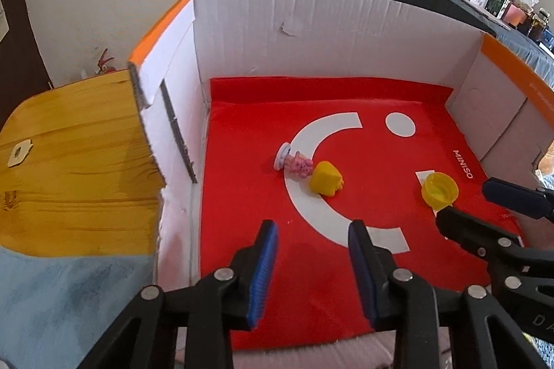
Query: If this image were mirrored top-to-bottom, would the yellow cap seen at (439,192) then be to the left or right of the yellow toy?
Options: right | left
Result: right
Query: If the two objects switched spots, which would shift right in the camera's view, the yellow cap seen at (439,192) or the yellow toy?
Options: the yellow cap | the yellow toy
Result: the yellow toy
